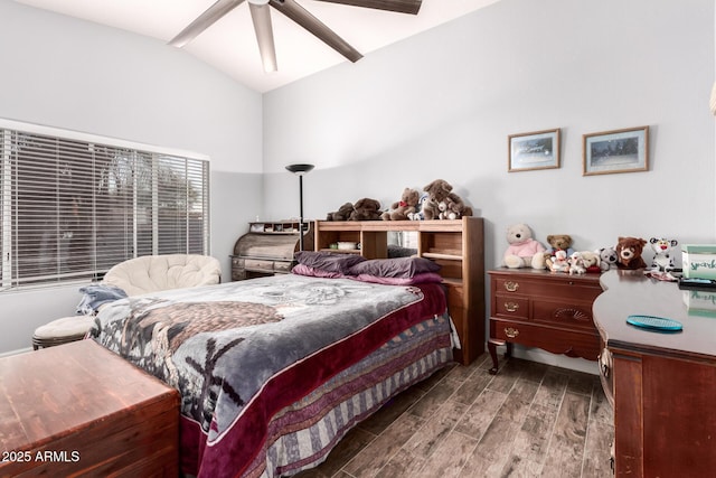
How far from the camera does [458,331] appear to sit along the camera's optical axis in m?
2.89

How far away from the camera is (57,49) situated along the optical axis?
3.29m

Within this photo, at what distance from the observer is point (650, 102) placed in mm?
2426

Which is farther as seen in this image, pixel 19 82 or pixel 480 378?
pixel 19 82

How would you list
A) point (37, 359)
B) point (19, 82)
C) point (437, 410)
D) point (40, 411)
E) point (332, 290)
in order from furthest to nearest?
1. point (19, 82)
2. point (332, 290)
3. point (437, 410)
4. point (37, 359)
5. point (40, 411)

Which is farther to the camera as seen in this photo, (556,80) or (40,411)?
(556,80)

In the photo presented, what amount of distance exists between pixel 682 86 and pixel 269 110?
4.70 m

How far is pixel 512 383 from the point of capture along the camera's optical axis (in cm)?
253

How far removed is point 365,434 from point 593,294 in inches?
68.1

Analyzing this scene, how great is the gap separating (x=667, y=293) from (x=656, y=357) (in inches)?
30.7

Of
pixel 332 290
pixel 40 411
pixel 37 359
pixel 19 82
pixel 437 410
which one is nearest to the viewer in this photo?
pixel 40 411

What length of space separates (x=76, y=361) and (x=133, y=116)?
317 cm

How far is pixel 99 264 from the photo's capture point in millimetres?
3684

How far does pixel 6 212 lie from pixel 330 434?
12.1 ft

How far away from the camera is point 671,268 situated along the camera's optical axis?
2035mm

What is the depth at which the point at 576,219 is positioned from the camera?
2.73 metres

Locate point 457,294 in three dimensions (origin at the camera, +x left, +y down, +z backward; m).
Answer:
(-0.86, 0.48, -2.89)

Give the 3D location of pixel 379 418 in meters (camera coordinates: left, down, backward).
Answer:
(-0.14, 1.11, -2.08)

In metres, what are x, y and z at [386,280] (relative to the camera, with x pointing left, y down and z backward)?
(-0.25, 0.36, -2.87)

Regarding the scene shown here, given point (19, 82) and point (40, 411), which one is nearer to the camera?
point (40, 411)

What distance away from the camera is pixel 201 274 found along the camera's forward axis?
3.72 meters

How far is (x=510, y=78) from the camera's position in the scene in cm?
302

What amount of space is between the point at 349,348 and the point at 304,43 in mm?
3548
